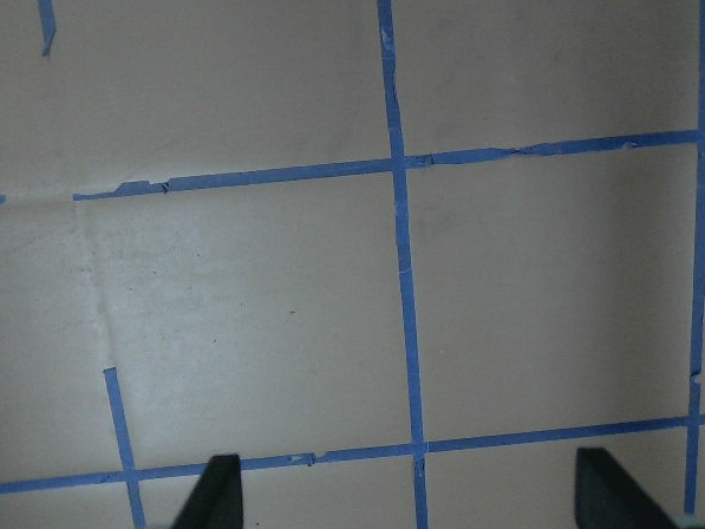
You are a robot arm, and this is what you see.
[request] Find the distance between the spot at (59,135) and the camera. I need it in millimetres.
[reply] 417 mm
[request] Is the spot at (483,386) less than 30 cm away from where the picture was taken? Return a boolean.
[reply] False
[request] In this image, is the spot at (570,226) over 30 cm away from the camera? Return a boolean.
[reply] True
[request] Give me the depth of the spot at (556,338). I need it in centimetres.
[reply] 45.2 cm
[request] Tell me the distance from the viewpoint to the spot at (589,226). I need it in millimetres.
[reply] 434 mm
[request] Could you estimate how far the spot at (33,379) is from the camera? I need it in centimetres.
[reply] 45.5 cm
